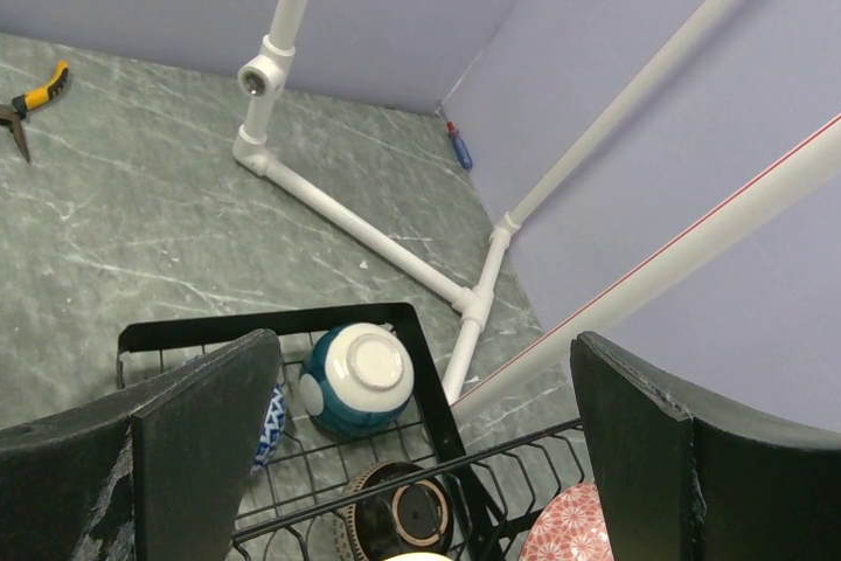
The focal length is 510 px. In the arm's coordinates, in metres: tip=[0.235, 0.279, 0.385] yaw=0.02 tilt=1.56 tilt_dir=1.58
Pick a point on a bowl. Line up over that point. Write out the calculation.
Bowl: pixel (356, 373)
Where the gripper would land: (200, 559)
Gap right in the image: about 0.081 m
Gap up in the image: about 0.148 m
Image right, in the arm's axes = (cos(yaw), sin(yaw)) = (cos(0.02), sin(0.02)) = (1.000, 0.020)
Image up, in the arm's axes = (-sin(yaw), cos(yaw)) = (-0.020, 1.000)
Move = gap right * image right + gap up * image up = 0.081 * (1.000, 0.020) + 0.148 * (-0.020, 1.000) = (0.078, 0.150) m
Goal = tip + move = (0.235, 0.279) + (0.078, 0.150) = (0.313, 0.429) m
Length of the move = sqrt(0.078^2 + 0.150^2) = 0.169 m
Lined up before moving (within 0.02 m)? 0.169 >= 0.02, so no
